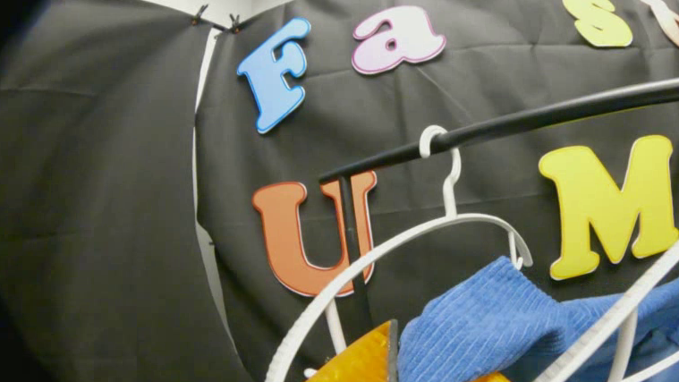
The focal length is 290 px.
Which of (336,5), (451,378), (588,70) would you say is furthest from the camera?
(336,5)

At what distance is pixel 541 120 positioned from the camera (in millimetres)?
154

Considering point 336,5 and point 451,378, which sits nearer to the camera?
point 451,378

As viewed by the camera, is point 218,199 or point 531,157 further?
point 218,199

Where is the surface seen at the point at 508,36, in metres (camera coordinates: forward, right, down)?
(0.473, 0.352, -0.409)

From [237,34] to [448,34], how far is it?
2.160ft

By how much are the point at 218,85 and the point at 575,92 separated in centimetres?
91.1

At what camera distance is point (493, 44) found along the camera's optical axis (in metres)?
0.487

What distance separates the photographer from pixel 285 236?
635 mm

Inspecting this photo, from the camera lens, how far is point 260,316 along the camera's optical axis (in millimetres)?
656

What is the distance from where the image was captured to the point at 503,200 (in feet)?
1.497

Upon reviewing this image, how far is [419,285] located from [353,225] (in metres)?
0.249

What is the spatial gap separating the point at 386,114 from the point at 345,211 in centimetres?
30.9

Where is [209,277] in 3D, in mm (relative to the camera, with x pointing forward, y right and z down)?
(684, -361, 253)

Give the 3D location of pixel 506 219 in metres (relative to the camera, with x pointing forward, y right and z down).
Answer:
(0.449, 0.298, 0.059)

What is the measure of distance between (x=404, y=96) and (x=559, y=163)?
1.143 ft

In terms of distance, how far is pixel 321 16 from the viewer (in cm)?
65.7

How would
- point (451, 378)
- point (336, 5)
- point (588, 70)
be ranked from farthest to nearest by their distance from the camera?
point (336, 5), point (588, 70), point (451, 378)

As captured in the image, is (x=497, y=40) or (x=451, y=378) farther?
(x=497, y=40)

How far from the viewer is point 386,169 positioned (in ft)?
1.836

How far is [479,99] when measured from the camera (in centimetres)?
49.4

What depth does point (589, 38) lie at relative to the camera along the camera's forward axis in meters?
0.376

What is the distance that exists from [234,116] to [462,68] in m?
0.578
